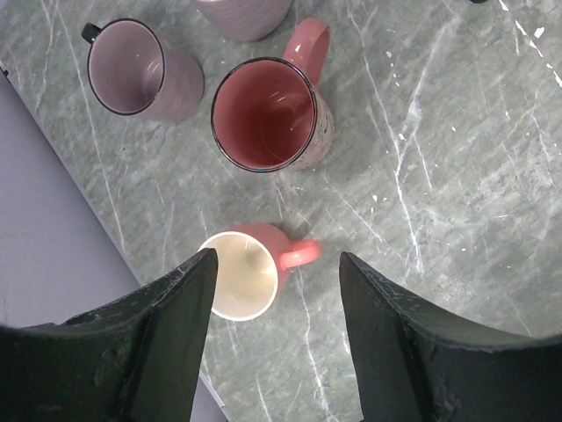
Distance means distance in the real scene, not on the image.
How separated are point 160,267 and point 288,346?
19.3cm

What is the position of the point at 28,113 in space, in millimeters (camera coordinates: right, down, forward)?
(-379, -150, 511)

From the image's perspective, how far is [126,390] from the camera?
81 millimetres

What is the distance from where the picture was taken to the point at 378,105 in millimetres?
350

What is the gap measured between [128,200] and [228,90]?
0.25 m

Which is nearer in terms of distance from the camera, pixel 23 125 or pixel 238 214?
pixel 238 214

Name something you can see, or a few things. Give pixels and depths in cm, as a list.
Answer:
- red-pink patterned cup (268,114): 37.1 cm
- salmon cup (242,275): 39.5 cm
- side wall (54,264): 41.1 cm

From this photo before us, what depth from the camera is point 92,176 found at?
459mm

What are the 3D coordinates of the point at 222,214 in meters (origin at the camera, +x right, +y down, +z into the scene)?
(-0.069, 0.002, 0.414)

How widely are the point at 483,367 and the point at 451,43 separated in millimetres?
358

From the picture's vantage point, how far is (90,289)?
43.2cm

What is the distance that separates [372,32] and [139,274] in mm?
404

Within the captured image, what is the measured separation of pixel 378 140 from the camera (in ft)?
1.16

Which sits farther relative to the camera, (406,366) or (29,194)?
(29,194)

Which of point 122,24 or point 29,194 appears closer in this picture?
point 122,24

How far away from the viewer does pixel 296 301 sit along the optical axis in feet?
1.32

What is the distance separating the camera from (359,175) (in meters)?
0.36

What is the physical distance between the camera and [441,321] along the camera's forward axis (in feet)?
0.26
